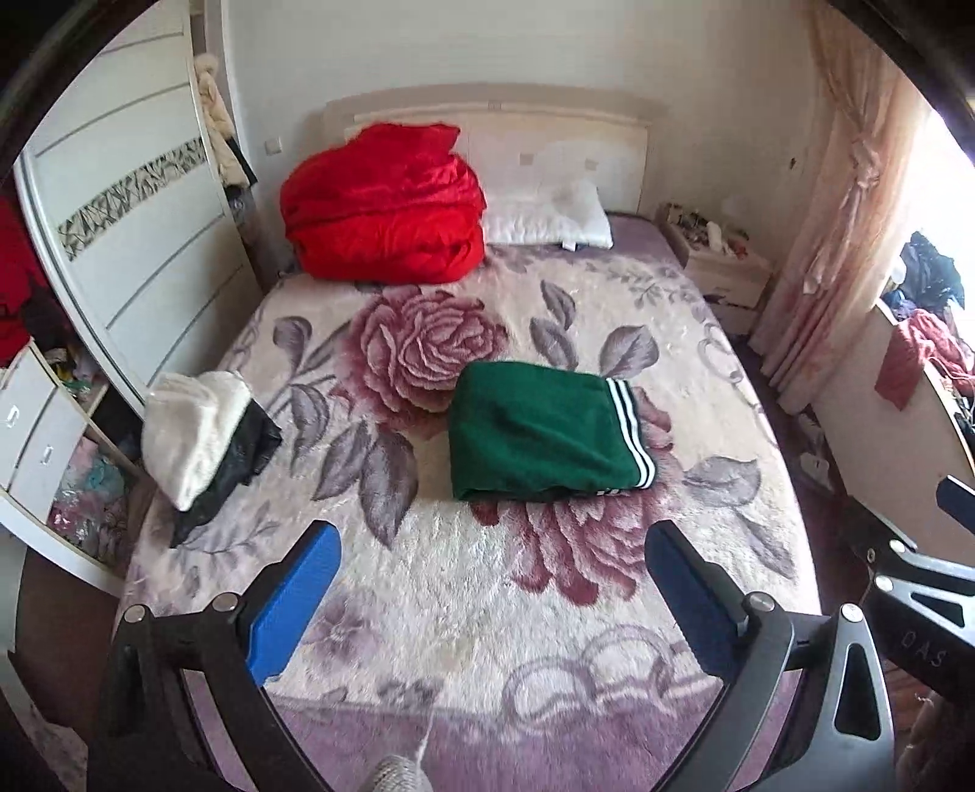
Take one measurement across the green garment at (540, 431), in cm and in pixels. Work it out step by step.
Real span ~ 34.7 cm
Edge pixels: (448, 431), (641, 431)
Span in pixels = 641 - 448 = 193 px
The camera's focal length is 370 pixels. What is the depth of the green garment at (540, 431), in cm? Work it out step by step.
Depth = focal length * real span / span in pixels = 370 * 34.7 / 193 = 66.5 cm
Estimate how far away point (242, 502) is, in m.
0.589
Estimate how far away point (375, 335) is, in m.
0.878
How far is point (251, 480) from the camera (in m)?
0.619
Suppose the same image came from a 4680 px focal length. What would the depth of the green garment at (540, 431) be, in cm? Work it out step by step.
Depth = focal length * real span / span in pixels = 4680 * 34.7 / 193 = 841.4 cm
